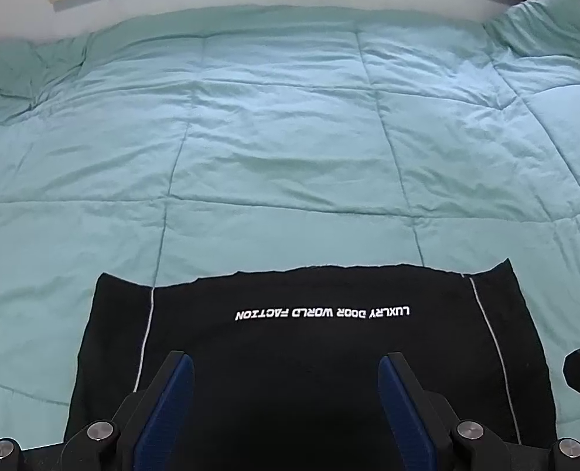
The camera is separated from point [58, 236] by 49.4 cm.
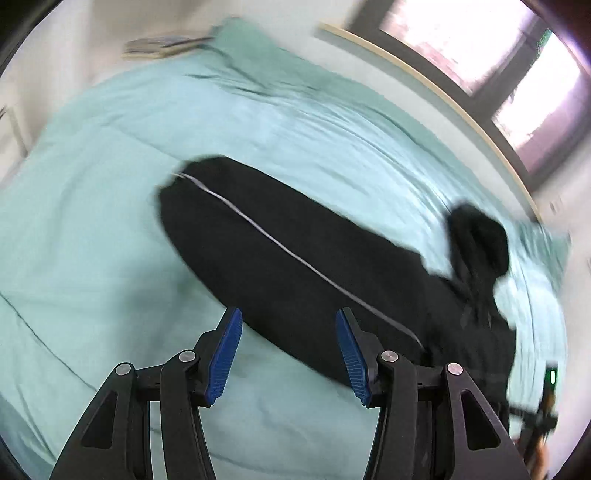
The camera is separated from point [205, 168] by 26.7 cm.
